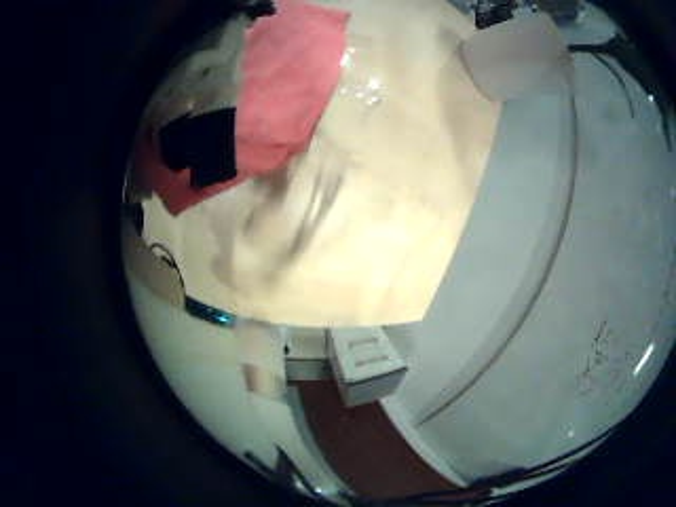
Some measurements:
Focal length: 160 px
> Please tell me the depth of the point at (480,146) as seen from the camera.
The distance between the lens and the point at (480,146) is 29.6cm.
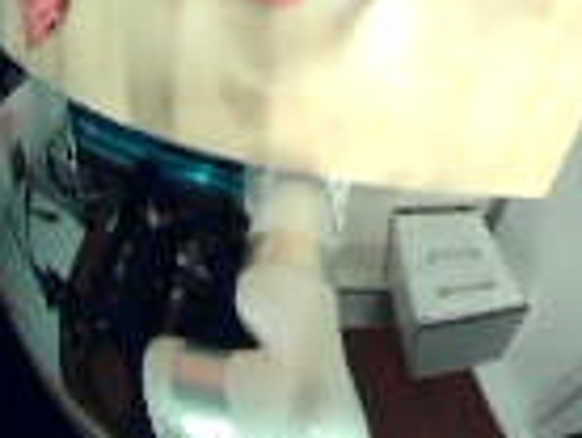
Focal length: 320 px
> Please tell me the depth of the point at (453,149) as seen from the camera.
The distance between the lens and the point at (453,149) is 34.0cm.
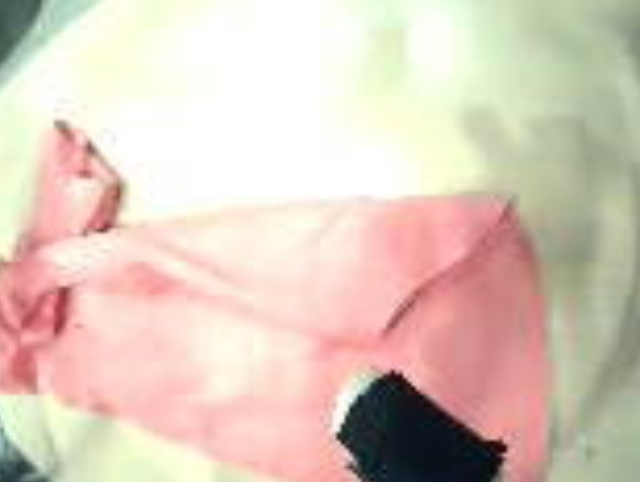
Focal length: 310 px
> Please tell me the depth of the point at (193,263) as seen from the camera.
The distance between the lens and the point at (193,263) is 17.6cm.
